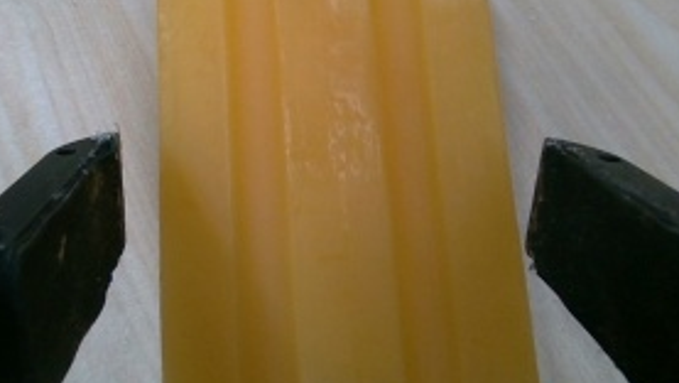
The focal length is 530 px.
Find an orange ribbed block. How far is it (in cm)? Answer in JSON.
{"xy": [344, 298], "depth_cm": 10.3}
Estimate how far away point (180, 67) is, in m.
0.111
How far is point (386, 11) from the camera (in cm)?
11.5
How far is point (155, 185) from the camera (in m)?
0.137
